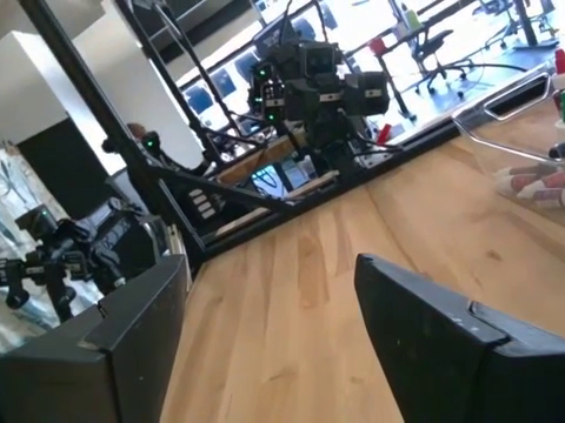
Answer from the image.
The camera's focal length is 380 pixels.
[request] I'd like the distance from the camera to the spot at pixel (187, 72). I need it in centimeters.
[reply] 361.6
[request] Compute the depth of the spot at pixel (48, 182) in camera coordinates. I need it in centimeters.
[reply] 292.4
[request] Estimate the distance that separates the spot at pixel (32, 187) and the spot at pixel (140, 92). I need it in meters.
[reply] 1.376
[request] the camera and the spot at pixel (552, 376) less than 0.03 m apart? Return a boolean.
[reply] False
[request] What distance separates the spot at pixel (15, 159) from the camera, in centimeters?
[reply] 278.8
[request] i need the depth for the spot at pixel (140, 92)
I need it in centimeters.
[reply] 357.0
